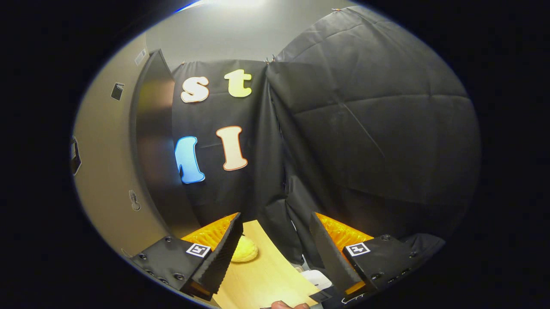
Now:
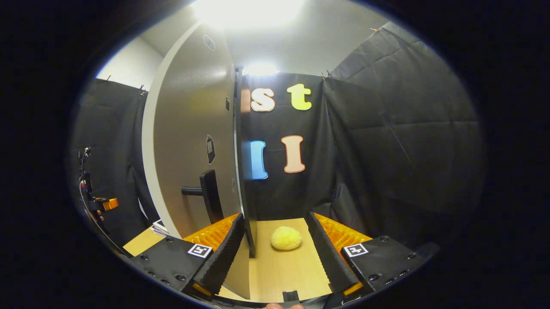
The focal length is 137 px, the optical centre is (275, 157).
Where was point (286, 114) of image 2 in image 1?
[221, 103]
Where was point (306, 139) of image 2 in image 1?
[245, 130]
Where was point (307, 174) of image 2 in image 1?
[251, 170]
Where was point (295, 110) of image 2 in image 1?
[233, 97]
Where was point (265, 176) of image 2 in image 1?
[202, 177]
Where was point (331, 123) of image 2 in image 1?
[274, 109]
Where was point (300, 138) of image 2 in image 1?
[238, 129]
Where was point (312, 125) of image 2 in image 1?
[252, 114]
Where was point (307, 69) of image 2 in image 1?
[251, 55]
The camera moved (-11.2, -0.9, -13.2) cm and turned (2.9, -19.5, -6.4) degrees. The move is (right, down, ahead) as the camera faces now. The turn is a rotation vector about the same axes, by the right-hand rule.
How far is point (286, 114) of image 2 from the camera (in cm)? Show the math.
Match in image 1: (221, 103)
Lens distortion: too large to triangulate
Depth ≈ 103.9 cm
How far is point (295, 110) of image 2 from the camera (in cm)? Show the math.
Match in image 1: (233, 97)
Lens distortion: too large to triangulate
Depth ≈ 105.4 cm
